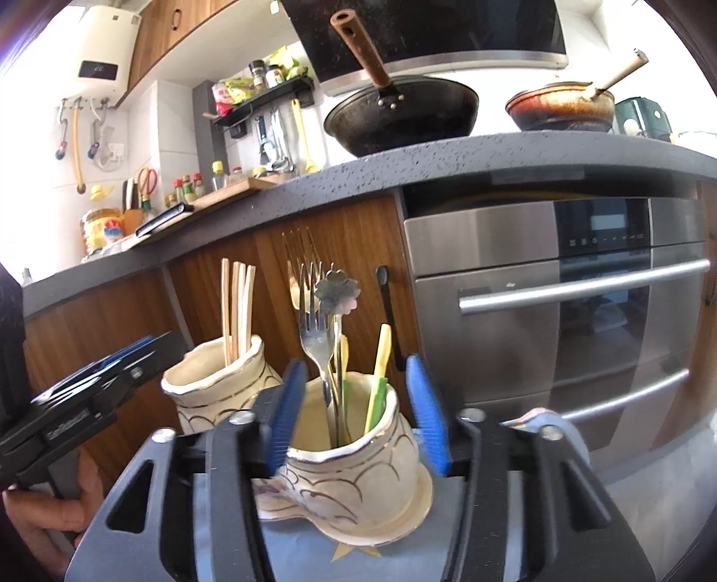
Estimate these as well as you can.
Not the pixel distance, the real one: how far is the steel oven seen at column 560, row 314 from the silver fork seen at column 314, row 331? (Unit: centimetres) Tell me briefly.
They're about 33.3 centimeters apart.
How far away does the silver fork seen at column 314, row 331 sit from the point where this was shot? (Unit: centimetres) Tell me briefly.
It's roughly 17.1 centimeters from the lens.
Between pixel column 261, row 143 and the steel oven seen at column 560, row 314, which is further from where the shot was taken? Tell me briefly.
Pixel column 261, row 143 is deeper.
What is the depth value of pixel column 275, row 319? (Unit: centimetres) Tell me briefly.
Pixel column 275, row 319 sits about 42.6 centimeters away.
How far from the camera would you say pixel column 385, row 331 is? (Unit: centimetres) Tell me briefly.
That's 15.8 centimeters.
Say which is more distant from the camera: pixel column 482, row 421 or pixel column 387, row 258. Tell me briefly.
I'd go with pixel column 387, row 258.
how far between pixel column 275, row 319 and pixel column 261, row 143
(Unit: centimetres) Tell me briefly.
About 75.0 centimeters.
How far into the scene is pixel column 362, row 398, counting from the camera? (Unit: centimetres) Tell me briefly.
Depth: 17.2 centimeters.
